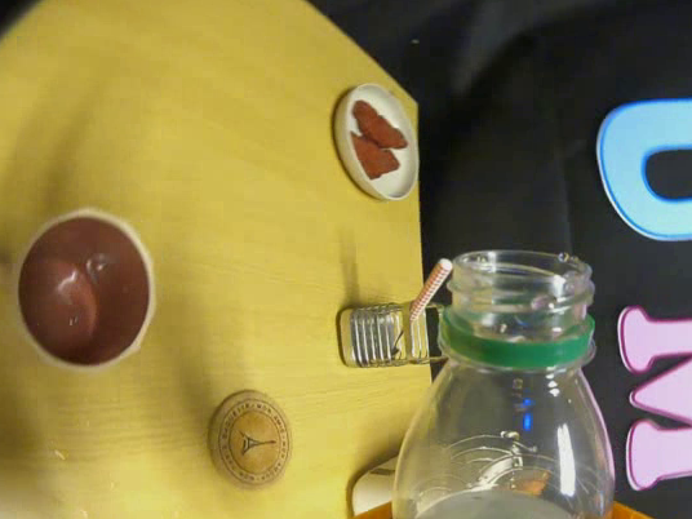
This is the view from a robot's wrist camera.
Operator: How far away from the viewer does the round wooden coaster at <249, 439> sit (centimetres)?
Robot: 35.3 centimetres.
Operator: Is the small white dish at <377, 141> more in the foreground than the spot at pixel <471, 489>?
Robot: Nope.
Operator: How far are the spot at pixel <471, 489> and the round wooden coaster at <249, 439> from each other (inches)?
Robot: Around 12.7 inches.
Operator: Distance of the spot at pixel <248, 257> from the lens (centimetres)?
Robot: It's roughly 43.7 centimetres from the lens.
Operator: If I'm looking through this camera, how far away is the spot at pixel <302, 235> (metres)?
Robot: It's about 0.522 metres away.
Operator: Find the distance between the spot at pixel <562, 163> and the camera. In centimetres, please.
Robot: Around 64.6 centimetres.
